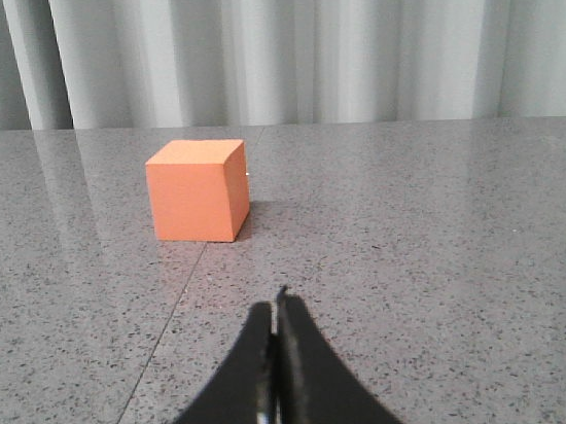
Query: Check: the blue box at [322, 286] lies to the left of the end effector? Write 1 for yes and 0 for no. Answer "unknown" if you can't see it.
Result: unknown
Query: In a straight line, how far is the orange cube from the fingertips in centimetres? Tell me briefly. Answer "unknown" if you can't see it.
Result: Close to 25.7 cm.
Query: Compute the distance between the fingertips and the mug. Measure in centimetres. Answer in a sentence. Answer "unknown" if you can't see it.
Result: unknown
